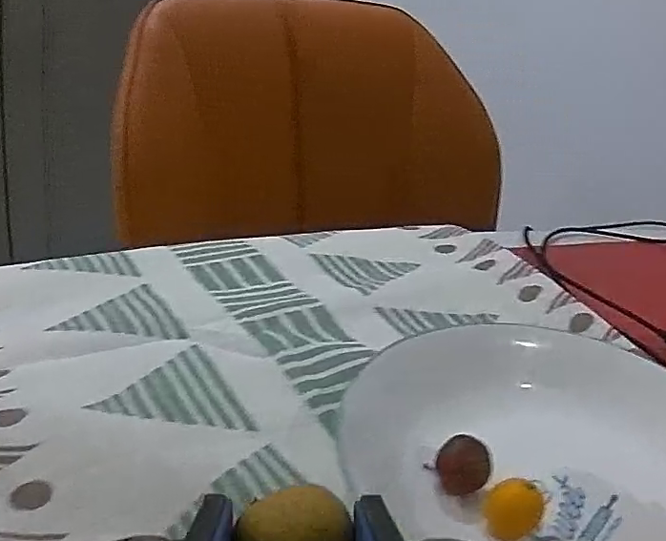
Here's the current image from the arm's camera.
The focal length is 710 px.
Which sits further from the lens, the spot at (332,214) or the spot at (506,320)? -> the spot at (332,214)
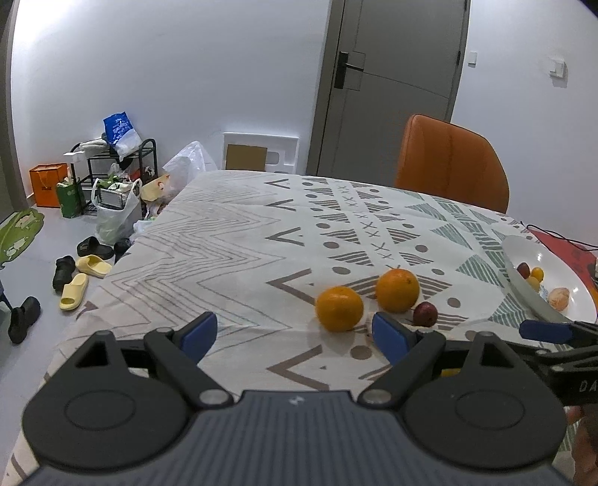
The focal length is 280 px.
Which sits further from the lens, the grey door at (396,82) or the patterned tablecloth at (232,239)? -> the grey door
